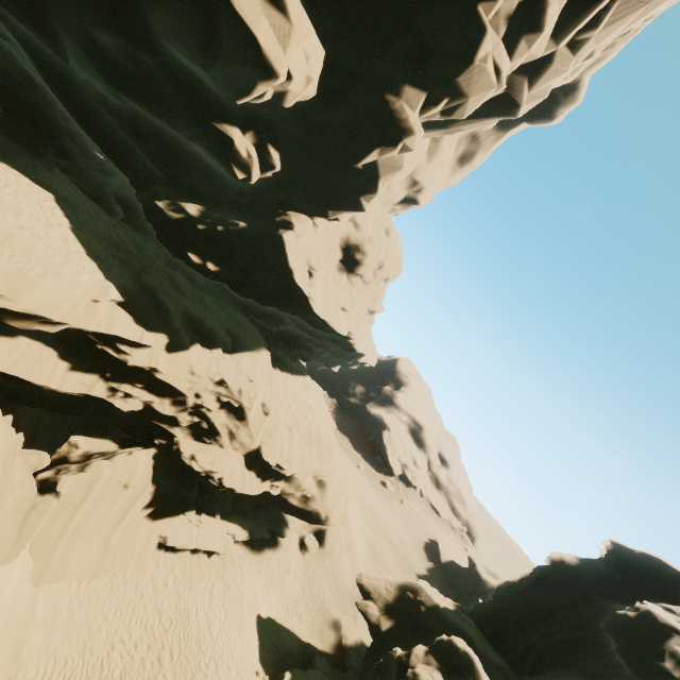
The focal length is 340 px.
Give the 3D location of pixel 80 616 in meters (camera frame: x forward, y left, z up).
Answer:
(11.88, 9.07, -9.67)

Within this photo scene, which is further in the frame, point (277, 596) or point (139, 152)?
point (277, 596)

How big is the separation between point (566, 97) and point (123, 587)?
1596 inches

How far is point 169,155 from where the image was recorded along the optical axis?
15.5 m

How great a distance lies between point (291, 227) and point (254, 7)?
8760 mm

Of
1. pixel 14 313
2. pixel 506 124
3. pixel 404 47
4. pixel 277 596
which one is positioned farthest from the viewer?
pixel 506 124

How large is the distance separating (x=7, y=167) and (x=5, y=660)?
15975mm

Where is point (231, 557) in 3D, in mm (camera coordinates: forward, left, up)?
(19391, 6211, -12392)

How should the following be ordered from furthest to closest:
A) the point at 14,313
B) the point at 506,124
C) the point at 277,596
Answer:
the point at 506,124, the point at 277,596, the point at 14,313

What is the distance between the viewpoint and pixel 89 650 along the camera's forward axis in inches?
457

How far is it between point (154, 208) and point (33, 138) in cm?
526

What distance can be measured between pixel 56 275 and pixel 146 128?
27.3 feet

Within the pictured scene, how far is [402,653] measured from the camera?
12273 millimetres

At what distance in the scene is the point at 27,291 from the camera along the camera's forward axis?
943 cm

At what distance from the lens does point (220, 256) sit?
1538 centimetres

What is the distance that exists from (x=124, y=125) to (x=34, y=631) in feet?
62.7

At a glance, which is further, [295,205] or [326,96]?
[295,205]

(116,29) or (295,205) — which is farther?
(295,205)

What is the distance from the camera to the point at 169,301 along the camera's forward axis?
52.3ft

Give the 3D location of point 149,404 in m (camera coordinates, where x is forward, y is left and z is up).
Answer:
(15.29, 8.58, -2.89)

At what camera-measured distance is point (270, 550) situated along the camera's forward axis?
23.1m

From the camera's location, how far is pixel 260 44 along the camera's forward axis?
9.24 m

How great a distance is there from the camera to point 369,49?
1280 centimetres
